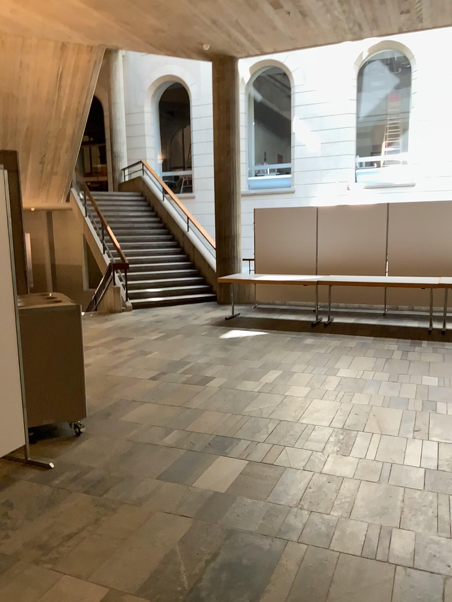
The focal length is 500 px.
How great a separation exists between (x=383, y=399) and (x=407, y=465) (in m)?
1.20

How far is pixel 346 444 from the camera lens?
3.55 m

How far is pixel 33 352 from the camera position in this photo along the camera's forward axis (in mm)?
3508

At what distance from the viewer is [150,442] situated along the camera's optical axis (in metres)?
3.67

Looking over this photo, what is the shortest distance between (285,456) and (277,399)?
3.60 feet

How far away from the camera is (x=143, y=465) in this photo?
3.30 meters

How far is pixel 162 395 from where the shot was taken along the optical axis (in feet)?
15.4

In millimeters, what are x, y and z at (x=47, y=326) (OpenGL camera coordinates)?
(-1290, -236, -3639)

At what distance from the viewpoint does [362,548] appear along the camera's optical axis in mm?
2406

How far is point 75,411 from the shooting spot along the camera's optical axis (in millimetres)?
3893

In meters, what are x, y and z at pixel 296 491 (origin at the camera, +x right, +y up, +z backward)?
(0.42, -1.15, -2.94)

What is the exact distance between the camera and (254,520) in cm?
266

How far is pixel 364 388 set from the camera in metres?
4.68

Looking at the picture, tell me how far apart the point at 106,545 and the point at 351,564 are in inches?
46.2

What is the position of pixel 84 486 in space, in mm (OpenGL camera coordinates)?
(-849, -1166, -3039)

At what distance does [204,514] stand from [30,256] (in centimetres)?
332

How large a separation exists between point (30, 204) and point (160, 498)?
128 inches

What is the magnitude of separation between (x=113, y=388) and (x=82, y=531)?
7.80 ft
